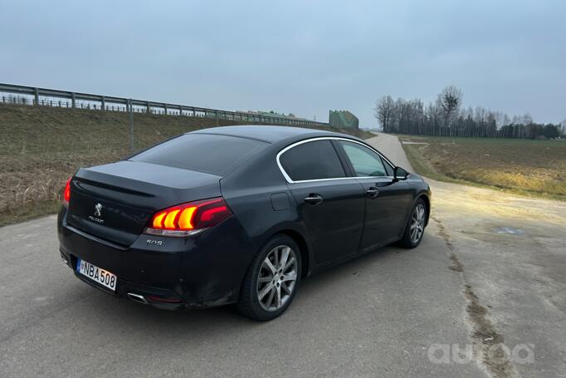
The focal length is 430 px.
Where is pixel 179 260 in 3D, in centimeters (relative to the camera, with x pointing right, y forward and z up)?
(-69, 292, -48)

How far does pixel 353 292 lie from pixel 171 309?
194cm

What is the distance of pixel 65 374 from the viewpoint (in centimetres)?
270

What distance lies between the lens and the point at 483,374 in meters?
2.94

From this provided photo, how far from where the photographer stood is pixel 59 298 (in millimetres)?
3770

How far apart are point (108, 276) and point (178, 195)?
2.69 feet

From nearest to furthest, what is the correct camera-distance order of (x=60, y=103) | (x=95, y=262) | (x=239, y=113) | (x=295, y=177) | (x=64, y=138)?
(x=95, y=262) → (x=295, y=177) → (x=64, y=138) → (x=60, y=103) → (x=239, y=113)

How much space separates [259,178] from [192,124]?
25.0 meters

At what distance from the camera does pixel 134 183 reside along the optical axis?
320 centimetres

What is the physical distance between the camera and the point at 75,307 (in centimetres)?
361

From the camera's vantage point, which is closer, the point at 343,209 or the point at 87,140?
the point at 343,209

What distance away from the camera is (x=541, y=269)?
5348 millimetres

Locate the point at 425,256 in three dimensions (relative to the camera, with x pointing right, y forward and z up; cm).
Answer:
(186, 567, -88)

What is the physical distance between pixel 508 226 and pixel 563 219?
2.11 metres

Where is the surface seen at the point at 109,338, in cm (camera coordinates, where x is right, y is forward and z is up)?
(-126, 315, -108)

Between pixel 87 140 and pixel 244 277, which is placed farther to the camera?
pixel 87 140

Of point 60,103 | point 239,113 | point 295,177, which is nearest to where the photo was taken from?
point 295,177

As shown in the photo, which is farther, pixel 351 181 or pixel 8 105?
pixel 8 105

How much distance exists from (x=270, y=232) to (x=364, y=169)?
192 cm

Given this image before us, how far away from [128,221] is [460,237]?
17.9ft

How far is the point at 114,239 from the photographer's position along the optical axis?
3121mm

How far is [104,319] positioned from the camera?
343cm

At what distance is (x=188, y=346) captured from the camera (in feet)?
10.2
